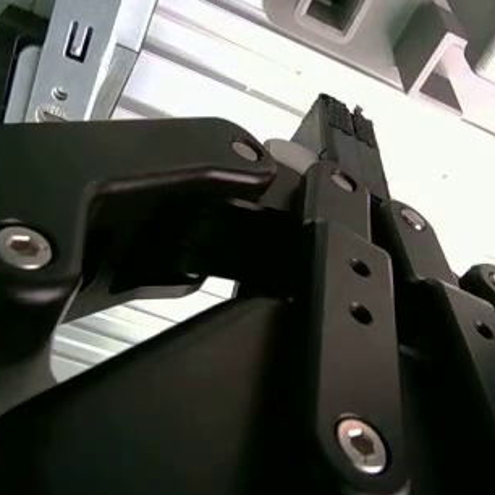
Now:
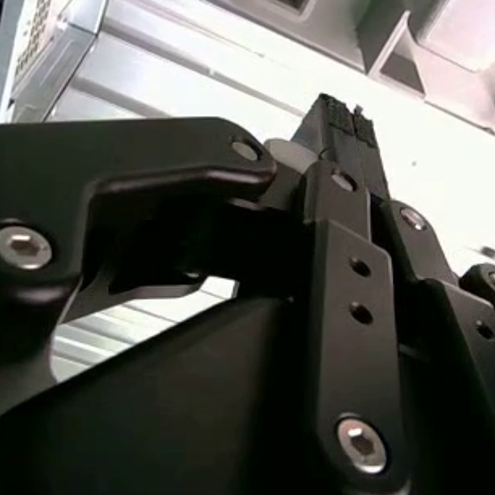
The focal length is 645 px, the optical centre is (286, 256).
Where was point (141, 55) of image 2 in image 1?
[180, 72]
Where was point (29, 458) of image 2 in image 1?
on the gripper
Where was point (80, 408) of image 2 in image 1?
on the gripper
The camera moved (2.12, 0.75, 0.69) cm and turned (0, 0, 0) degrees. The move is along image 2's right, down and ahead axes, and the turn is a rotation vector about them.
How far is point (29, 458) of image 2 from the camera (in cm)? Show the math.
In image 1: it moves with the camera, so can't triangulate
Depth by eye ≈ 5.9 cm
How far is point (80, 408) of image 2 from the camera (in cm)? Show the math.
In image 1: it moves with the camera, so can't triangulate
Depth by eye ≈ 6.5 cm
